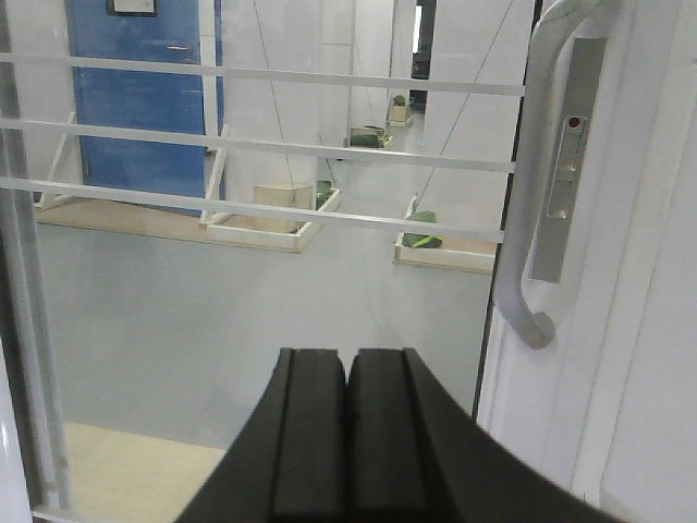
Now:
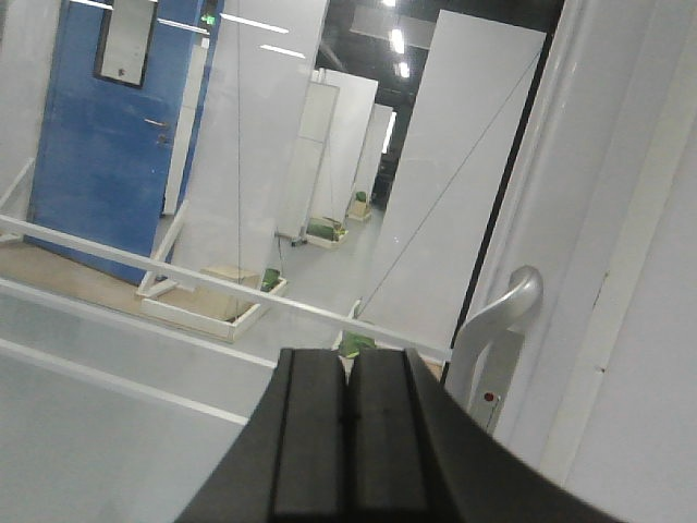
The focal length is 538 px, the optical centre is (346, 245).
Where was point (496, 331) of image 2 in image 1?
[574, 25]
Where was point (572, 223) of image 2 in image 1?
out of view
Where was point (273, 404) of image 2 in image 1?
on the gripper
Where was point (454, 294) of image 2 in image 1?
[520, 22]
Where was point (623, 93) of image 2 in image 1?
out of view
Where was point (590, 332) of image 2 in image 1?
[683, 23]
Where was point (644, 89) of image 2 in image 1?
out of view
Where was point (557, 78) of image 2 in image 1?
out of view
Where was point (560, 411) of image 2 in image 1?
[657, 125]
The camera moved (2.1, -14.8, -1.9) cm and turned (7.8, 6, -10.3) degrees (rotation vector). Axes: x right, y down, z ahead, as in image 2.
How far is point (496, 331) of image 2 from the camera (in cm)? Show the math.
In image 1: (574, 25)
Lens distortion: small
Without the rotation = (574, 25) rotated by (-7.8, -6, 10.3) degrees = (529, 148)
Shift in y = 148 - 331 = -183 px
Pixels from centre = 148 - 245 = -97 px
Depth = (focal length · move down - pixels from centre · move ahead) / shift = (538 · (-14.8) - (-97) · (-1.9)) / (-183) = (-7962.4 - 184.3) / (-183) = -8146.7 / (-183) = 44.5 cm
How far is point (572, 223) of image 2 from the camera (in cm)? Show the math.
In image 1: out of view, so can't triangulate
Depth ≈ 47.7 cm
